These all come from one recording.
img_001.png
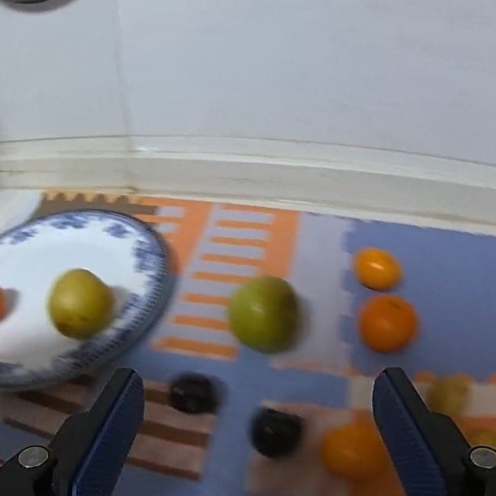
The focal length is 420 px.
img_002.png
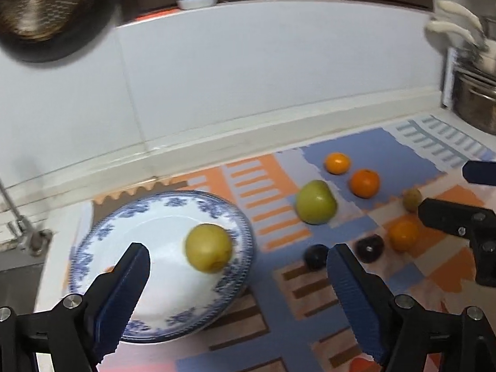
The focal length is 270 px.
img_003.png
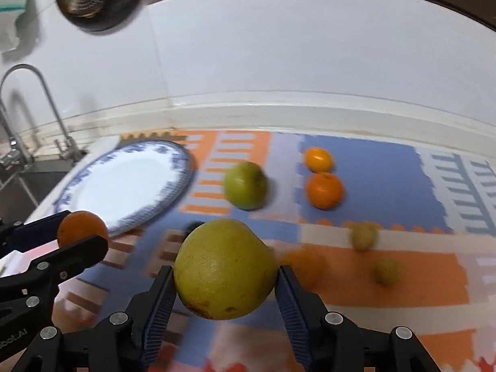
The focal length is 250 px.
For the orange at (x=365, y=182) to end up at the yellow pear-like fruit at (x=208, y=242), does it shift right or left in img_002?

left

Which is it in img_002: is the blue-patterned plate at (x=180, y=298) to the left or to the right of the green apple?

left

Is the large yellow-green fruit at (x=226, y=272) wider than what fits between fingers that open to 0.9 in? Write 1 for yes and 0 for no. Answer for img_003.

1

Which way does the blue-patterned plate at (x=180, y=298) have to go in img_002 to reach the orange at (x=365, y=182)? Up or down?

up

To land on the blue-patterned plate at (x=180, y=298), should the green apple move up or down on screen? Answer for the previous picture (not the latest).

down

